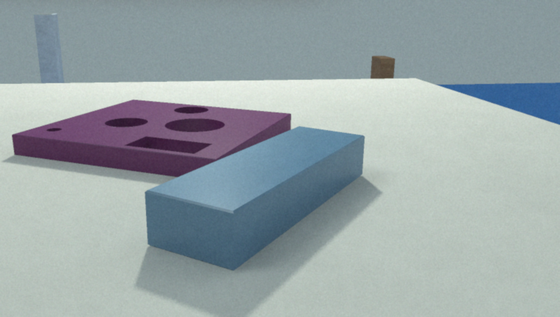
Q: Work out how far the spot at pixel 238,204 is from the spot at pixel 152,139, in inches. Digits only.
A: 6
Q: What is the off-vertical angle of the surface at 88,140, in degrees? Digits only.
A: 88
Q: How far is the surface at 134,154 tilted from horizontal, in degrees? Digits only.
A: 90
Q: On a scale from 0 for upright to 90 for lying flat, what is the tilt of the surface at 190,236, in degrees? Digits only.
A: 0
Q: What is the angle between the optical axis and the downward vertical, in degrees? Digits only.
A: 73
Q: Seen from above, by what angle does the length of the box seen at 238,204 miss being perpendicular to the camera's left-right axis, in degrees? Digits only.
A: 29
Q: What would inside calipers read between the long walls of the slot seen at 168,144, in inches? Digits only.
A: 1
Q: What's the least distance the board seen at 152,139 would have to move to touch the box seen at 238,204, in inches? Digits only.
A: 1
